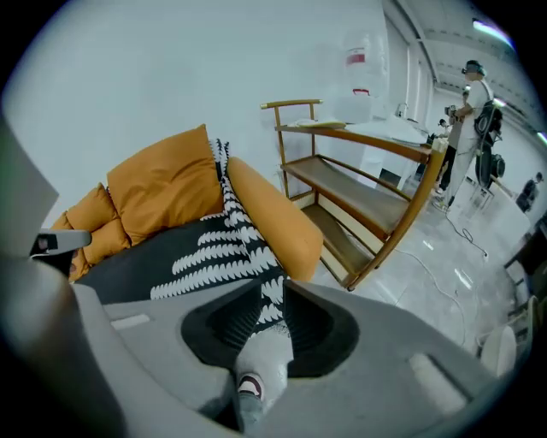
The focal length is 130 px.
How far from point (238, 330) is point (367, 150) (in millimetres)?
1004

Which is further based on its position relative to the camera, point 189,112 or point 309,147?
point 309,147

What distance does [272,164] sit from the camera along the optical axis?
0.818 m

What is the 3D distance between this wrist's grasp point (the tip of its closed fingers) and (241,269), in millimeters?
248

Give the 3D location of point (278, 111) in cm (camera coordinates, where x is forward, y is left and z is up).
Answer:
(55.4, -3.6, 53.0)

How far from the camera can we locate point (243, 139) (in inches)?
25.78

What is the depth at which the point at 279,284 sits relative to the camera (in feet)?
0.707

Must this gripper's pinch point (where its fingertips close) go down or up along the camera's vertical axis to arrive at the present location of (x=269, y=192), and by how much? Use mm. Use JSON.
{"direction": "up", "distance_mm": 110}

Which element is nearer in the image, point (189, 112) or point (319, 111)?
point (189, 112)

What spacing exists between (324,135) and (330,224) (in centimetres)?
68.4

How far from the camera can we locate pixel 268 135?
69.6 centimetres

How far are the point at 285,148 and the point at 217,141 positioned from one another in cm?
42.9

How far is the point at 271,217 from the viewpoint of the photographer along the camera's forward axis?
260 mm

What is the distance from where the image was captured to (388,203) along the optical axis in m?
0.395

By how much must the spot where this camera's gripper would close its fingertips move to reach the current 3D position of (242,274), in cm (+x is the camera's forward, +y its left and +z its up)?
(21.6, 6.9, -10.2)

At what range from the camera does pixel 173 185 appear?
43.0 cm

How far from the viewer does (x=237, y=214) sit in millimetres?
342

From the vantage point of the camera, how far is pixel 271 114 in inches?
24.57

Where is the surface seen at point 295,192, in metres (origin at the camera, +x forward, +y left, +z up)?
(1.048, -0.200, 0.189)

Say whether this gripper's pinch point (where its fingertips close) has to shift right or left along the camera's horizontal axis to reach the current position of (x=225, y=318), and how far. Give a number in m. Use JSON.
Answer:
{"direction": "left", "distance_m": 0.020}

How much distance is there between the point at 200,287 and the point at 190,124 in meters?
0.692

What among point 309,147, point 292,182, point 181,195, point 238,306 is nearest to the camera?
point 238,306

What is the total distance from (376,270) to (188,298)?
928 mm

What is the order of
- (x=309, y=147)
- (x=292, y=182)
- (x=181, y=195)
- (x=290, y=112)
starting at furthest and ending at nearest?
(x=292, y=182) > (x=309, y=147) > (x=290, y=112) > (x=181, y=195)

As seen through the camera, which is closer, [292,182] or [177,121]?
[177,121]

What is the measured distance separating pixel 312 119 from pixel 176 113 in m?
0.729

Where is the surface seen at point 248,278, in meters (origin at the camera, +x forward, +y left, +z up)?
(0.320, 0.060, -0.166)
